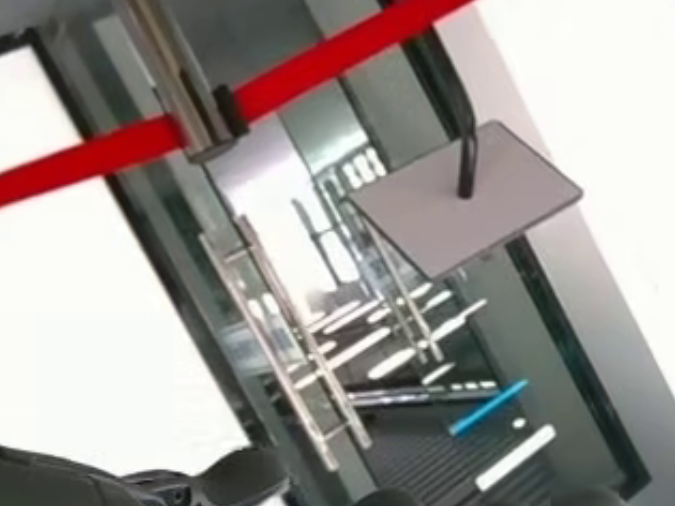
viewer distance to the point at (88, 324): 3034 millimeters
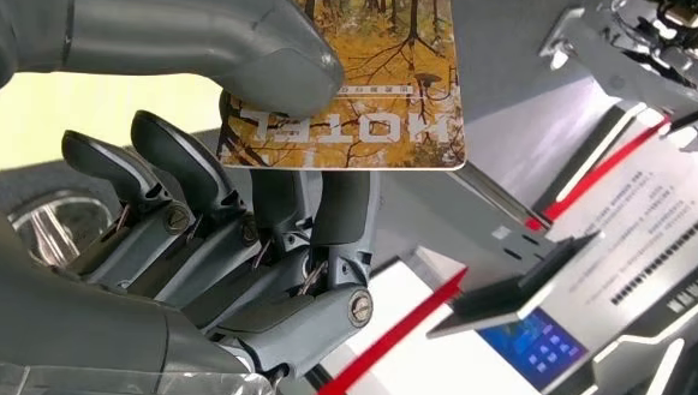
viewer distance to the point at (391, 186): 1494 millimeters
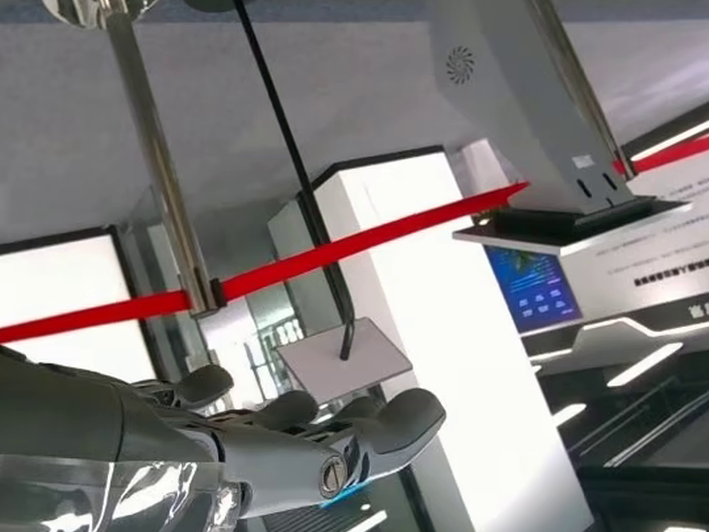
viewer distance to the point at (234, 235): 4244 millimeters
